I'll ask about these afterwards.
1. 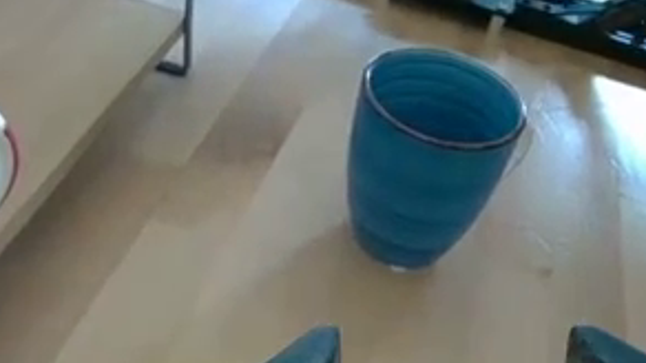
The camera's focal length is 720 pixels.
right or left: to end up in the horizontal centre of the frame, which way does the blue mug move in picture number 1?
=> left
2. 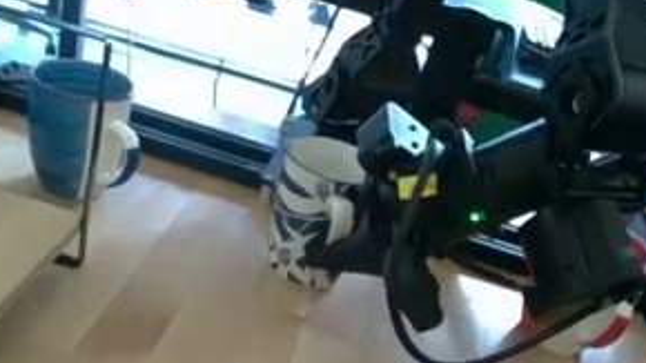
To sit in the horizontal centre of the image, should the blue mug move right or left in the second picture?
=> right
